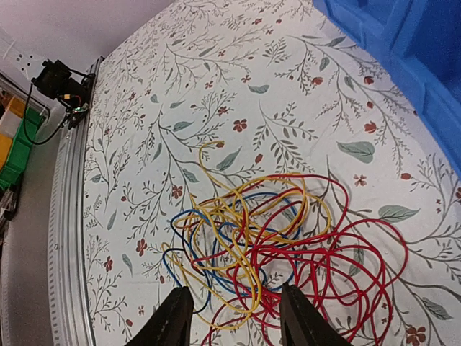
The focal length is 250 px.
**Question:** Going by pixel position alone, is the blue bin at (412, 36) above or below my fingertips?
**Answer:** Above

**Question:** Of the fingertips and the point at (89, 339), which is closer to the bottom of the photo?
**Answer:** The point at (89, 339)

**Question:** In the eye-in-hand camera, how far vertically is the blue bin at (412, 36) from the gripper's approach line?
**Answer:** Up: 120 mm

